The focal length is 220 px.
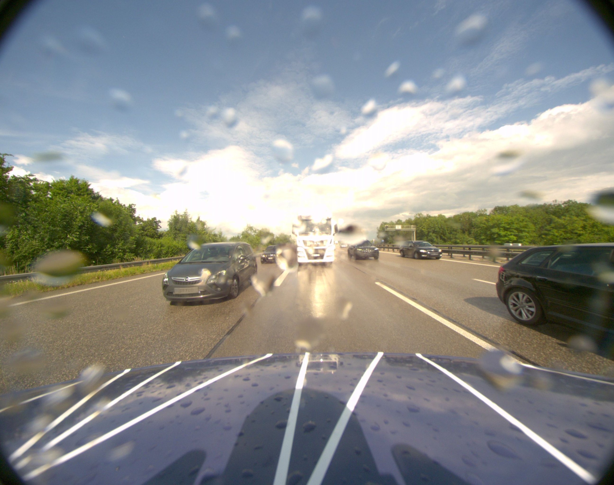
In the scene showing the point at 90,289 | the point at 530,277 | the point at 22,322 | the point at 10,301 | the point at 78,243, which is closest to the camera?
the point at 530,277

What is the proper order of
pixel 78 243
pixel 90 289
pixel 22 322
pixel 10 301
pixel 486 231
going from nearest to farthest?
pixel 22 322
pixel 10 301
pixel 90 289
pixel 78 243
pixel 486 231

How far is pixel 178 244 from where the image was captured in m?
23.1

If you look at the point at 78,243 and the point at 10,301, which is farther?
the point at 78,243

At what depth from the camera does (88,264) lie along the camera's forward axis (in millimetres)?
13441

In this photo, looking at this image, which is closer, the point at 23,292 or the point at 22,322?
the point at 22,322

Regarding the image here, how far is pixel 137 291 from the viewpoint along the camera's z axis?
329 inches

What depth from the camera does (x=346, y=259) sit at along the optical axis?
19683mm

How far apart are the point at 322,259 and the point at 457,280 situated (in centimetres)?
747

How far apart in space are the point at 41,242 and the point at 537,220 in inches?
4758

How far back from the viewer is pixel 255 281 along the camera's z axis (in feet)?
29.2

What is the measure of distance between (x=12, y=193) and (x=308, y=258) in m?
19.5

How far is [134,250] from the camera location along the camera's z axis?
17.3 meters

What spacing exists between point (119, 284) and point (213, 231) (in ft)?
77.9

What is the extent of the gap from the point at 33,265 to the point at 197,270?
39.7ft

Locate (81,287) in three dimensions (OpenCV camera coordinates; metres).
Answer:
(-10.07, 1.89, 9.57)

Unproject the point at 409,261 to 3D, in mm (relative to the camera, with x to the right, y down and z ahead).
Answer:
(7604, 1231, 16129)

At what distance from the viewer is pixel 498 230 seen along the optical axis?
47.6 meters

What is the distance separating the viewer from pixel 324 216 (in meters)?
14.3

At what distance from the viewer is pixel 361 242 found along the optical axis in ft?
63.9

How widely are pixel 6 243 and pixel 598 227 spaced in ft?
242

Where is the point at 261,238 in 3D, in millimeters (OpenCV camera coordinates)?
(-14988, -2079, 69541)
